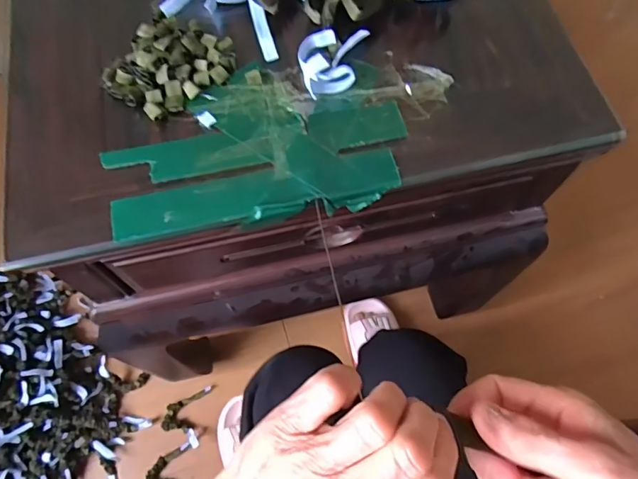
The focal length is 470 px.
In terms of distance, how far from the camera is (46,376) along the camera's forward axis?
2.759 feet

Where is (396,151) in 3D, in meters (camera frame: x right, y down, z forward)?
(0.071, -0.081, 0.427)

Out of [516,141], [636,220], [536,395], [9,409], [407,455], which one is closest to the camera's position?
[407,455]

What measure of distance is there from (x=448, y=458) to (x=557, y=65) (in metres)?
0.41

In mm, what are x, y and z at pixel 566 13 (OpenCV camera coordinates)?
(710, -650, 1328)

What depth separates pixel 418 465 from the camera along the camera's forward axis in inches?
7.30

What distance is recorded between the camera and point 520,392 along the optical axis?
251 mm

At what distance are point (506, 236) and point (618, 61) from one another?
0.94m

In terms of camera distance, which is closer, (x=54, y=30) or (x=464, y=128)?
(x=464, y=128)

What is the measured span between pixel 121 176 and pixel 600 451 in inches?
15.48

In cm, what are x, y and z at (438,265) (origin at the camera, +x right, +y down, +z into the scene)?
(15.7, 3.4, 61.0)

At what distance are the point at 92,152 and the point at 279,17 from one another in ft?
0.76

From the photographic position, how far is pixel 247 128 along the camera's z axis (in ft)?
1.41

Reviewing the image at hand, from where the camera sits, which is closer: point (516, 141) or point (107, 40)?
point (516, 141)

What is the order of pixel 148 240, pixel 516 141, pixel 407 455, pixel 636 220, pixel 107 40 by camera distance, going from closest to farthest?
pixel 407 455 < pixel 148 240 < pixel 516 141 < pixel 107 40 < pixel 636 220

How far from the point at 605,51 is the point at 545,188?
100.5 centimetres

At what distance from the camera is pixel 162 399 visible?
2.931 feet

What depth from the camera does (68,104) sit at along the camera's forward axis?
1.461 feet

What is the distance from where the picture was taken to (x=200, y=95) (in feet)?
1.46

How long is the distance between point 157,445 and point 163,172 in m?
0.64

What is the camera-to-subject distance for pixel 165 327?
564mm

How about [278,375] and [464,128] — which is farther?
[278,375]

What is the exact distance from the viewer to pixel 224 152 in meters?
0.42
